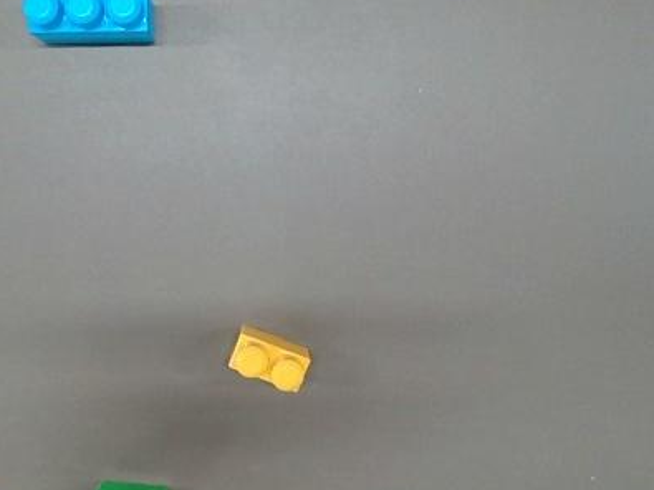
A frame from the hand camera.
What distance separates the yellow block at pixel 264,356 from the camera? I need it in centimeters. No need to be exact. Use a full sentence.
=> From where the picture was taken, the yellow block at pixel 264,356 is about 52 cm away.
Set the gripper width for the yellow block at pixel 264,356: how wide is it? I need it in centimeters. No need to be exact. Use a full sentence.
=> To fit around the yellow block at pixel 264,356, the fingers should spread 4 cm.
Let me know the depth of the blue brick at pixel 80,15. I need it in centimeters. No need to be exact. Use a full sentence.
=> From the viewpoint of this photo, the blue brick at pixel 80,15 is 48 cm away.
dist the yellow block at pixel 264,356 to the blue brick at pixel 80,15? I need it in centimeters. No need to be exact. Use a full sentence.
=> Measured in 3D, the distance from the yellow block at pixel 264,356 to the blue brick at pixel 80,15 is 30 cm.
